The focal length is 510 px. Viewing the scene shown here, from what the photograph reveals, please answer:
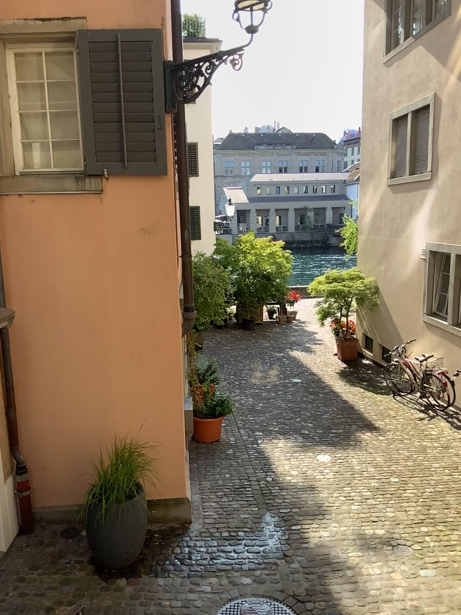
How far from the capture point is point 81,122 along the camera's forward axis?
4.63 meters

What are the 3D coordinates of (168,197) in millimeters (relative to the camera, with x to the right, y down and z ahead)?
(-588, -1007, 4742)

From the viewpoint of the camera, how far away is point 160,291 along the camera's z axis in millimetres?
4910

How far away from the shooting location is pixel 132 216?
480cm

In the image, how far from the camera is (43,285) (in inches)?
193

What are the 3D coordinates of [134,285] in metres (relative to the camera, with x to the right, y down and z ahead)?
(-0.93, -0.19, 4.91)

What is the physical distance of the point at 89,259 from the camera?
191 inches

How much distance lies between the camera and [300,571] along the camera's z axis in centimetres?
449

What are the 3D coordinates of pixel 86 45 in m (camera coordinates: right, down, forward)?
(-1.28, -2.29, 4.51)

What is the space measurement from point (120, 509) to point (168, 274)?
2130mm

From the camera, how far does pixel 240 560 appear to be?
4.70m

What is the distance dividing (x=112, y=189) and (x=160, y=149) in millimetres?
590

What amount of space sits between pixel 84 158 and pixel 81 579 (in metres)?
3.75

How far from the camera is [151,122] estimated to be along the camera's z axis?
4613mm

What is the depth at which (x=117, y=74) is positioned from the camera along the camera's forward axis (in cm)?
455
